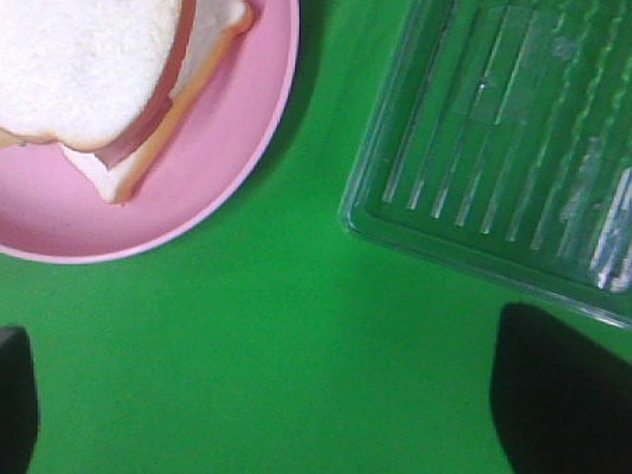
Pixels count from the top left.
How far from the tips of my gripper is the bread slice located at (37,3)? -> Roughly 8 inches.
